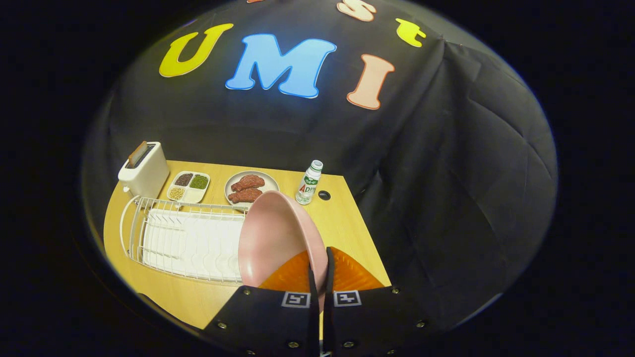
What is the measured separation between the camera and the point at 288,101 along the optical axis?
52.4cm

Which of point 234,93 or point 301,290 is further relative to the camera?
point 234,93

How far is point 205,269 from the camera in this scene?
0.936ft

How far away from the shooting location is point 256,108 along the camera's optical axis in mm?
514

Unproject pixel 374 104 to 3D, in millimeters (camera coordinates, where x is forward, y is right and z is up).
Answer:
(604, 229, 405)

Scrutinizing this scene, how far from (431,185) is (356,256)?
49.5 centimetres

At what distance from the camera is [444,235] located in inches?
20.79

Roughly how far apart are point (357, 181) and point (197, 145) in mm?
886

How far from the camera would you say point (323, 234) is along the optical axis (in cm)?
51.5

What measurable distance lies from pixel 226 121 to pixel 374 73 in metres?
0.641

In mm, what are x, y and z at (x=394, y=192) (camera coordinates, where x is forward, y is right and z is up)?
(823, 395, -44)

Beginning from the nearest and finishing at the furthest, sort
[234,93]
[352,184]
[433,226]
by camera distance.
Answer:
[234,93]
[433,226]
[352,184]

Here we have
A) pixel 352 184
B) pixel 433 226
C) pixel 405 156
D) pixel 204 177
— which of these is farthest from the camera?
pixel 352 184

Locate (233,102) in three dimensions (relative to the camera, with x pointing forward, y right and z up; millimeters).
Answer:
(468, -330, 356)

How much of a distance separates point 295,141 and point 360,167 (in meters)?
0.404

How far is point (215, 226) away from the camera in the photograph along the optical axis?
39.7 cm

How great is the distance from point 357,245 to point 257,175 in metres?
0.483

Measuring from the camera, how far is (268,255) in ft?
0.677

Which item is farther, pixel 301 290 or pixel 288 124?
pixel 288 124

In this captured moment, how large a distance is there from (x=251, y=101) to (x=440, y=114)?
2.703ft

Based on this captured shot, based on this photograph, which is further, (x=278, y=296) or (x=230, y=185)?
(x=230, y=185)

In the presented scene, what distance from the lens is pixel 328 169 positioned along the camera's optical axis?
2.697 ft

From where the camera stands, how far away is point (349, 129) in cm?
67.7
